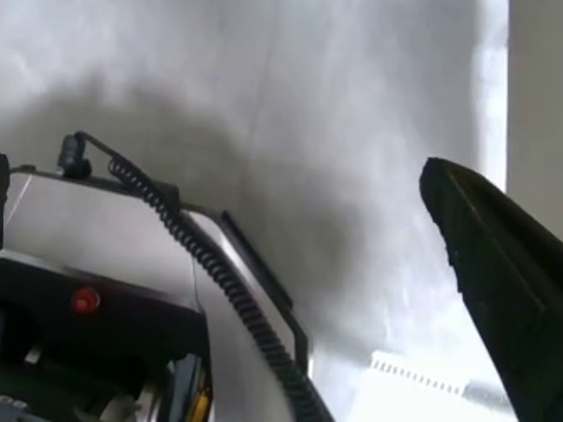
depth from camera for the point at x=372, y=272 About 76.7 cm.
The point at x=59, y=77 — depth? 76.8 cm or so.
Tell me if the point at x=409, y=84 is nearer to the camera than 100 cm. Return a boolean. true
Report the depth value at the point at x=543, y=118. The point at x=543, y=118 sits about 52.5 cm away.
Please report the distance between the lens and the point at x=335, y=257. 76.8 cm or so.
